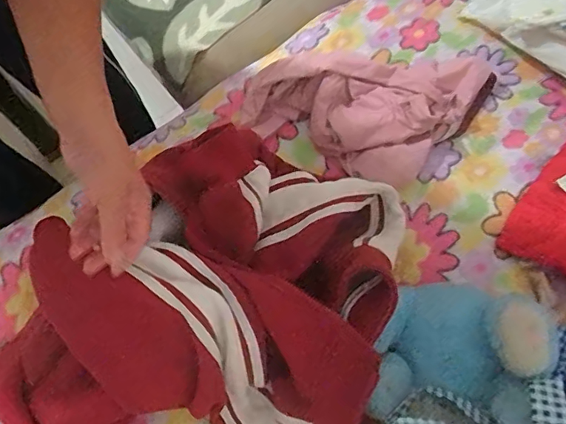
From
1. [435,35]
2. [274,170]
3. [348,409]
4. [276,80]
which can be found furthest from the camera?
[435,35]

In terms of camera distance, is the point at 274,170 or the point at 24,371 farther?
the point at 274,170

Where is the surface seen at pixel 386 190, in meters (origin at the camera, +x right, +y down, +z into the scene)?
(0.122, -0.027, 0.603)

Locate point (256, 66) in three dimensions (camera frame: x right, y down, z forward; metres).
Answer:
(-0.040, -0.219, 0.741)

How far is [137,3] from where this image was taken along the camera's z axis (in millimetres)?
805

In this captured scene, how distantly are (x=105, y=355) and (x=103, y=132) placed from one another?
0.721 feet

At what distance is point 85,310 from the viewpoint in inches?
19.63

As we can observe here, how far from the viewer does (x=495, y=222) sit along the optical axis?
62.9 centimetres

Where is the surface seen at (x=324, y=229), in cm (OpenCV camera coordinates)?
(4.6, 1.8, 57.3)

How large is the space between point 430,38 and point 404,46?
4.6cm

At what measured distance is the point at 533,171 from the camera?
655 millimetres

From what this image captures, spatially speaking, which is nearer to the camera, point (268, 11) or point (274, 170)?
point (274, 170)

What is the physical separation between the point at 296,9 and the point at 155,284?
61.5cm

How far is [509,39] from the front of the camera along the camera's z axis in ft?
2.304

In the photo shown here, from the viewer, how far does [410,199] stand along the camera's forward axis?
0.653m

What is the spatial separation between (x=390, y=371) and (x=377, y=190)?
19.5 centimetres

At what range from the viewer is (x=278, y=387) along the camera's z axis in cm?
51.8

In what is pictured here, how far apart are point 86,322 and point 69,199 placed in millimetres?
218

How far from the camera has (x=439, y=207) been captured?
2.119ft

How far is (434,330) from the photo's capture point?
527mm

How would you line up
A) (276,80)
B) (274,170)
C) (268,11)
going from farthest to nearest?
1. (268,11)
2. (276,80)
3. (274,170)

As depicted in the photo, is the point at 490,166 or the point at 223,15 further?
the point at 223,15

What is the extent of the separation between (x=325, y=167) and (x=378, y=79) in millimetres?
131
